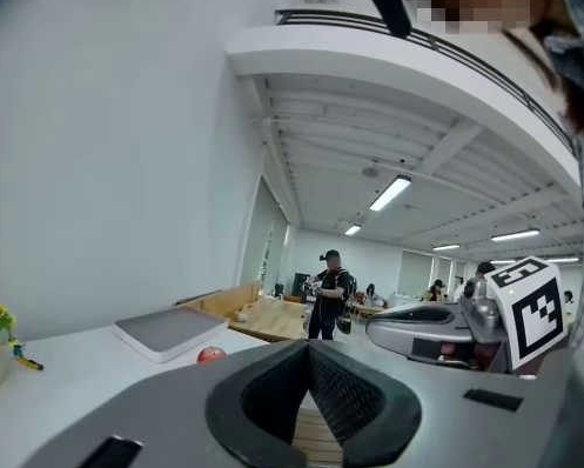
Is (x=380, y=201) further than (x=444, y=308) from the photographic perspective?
Yes

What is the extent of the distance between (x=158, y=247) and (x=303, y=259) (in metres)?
4.39

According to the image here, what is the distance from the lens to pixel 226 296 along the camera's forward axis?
1.57m

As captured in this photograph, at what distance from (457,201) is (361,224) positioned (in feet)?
7.87

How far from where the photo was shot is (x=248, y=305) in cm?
215.9

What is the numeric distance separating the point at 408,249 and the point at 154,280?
587.2 cm

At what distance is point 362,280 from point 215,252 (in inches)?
169.79

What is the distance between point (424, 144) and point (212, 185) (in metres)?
2.18

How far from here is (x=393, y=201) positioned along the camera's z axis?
322.3cm

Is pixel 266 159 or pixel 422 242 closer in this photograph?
pixel 266 159

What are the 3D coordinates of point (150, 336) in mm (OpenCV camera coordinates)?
(-463, 315, 431)

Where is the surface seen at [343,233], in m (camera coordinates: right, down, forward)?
(1.482, -0.033, 4.970)

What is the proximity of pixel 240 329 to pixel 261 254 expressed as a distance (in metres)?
2.12

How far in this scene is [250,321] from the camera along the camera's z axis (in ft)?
5.21

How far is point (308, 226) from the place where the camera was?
5.19 metres

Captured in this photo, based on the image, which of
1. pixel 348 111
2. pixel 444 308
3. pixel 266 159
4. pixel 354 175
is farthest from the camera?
pixel 354 175

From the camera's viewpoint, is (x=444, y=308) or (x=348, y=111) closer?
(x=444, y=308)

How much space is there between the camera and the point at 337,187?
326.2 centimetres

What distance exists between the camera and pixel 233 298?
173.2 cm

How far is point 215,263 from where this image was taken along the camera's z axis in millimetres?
1463

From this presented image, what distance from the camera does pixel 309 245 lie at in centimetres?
508.2

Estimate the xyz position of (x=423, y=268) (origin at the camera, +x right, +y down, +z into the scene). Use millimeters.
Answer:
(3896, 943, 4405)

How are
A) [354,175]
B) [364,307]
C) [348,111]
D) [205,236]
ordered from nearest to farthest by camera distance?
1. [205,236]
2. [348,111]
3. [354,175]
4. [364,307]
